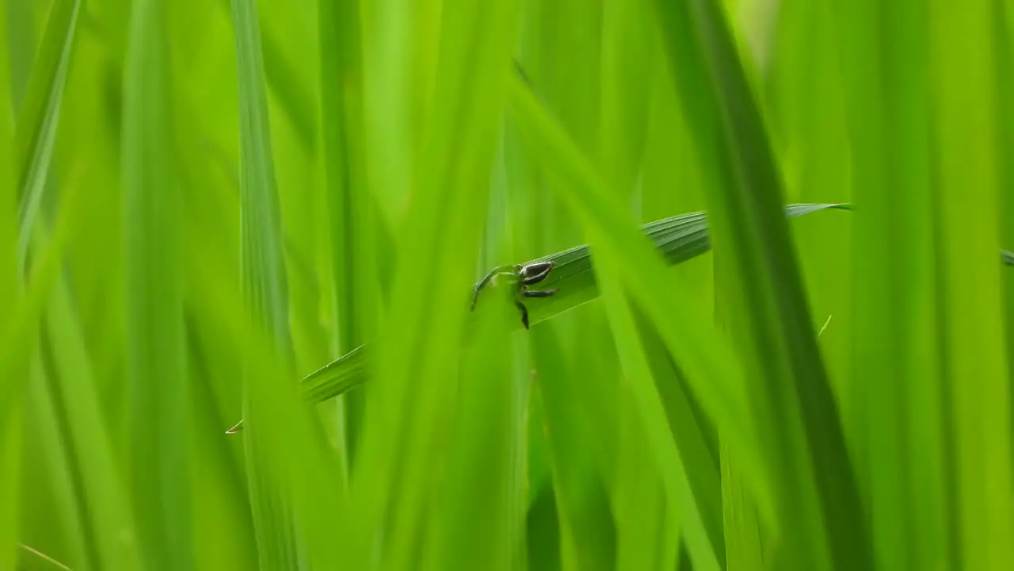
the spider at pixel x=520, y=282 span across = 0.3 in
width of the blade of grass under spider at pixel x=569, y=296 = 0.3 in
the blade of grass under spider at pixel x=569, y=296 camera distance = 5.4 in
